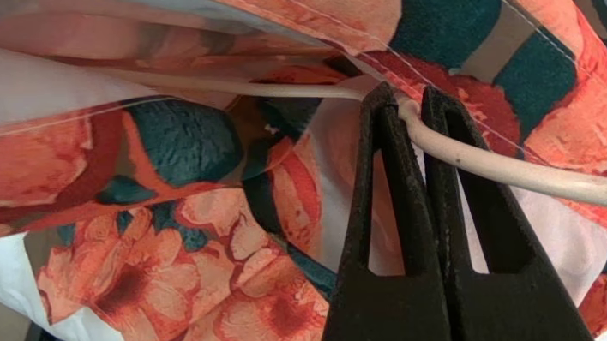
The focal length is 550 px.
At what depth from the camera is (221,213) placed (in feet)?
1.363

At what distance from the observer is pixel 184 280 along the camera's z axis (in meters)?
0.424

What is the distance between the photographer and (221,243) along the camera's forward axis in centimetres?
41.7

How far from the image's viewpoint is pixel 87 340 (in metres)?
0.479

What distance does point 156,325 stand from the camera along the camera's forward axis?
41.4cm

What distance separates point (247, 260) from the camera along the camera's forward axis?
0.404 m

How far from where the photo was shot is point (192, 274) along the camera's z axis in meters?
0.424

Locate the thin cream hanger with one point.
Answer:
(597, 186)
